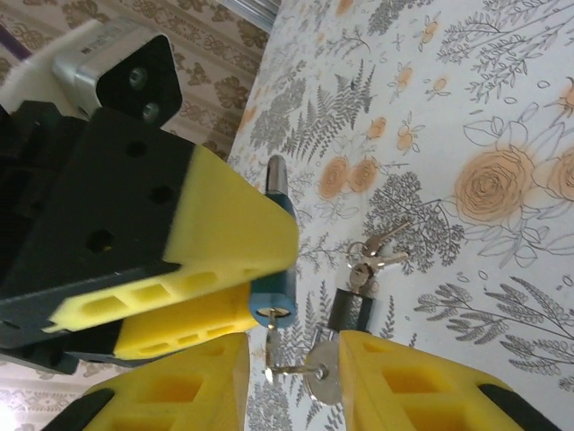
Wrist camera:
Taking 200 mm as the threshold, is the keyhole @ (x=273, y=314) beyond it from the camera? no
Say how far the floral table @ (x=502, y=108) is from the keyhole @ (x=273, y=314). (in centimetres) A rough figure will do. 17 cm
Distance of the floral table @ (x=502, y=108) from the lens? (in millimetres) 186 mm
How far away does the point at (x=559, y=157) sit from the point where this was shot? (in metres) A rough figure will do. 0.15 m
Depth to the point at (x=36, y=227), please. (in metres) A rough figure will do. 0.08 m
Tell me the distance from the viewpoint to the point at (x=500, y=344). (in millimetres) 151 mm
